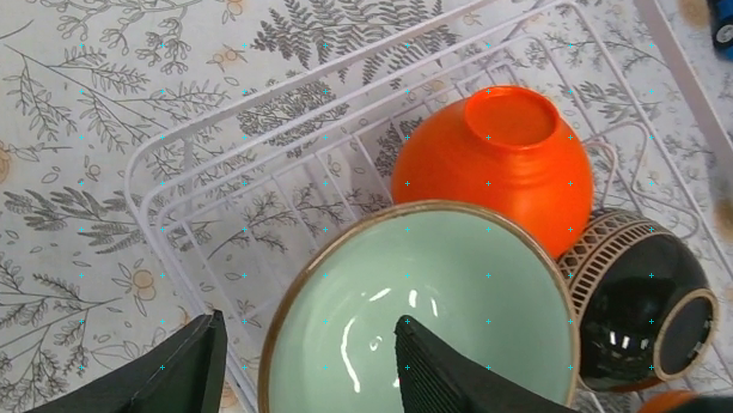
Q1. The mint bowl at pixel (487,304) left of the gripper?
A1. Nope.

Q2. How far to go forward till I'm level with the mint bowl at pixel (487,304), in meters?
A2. 0.032 meters.

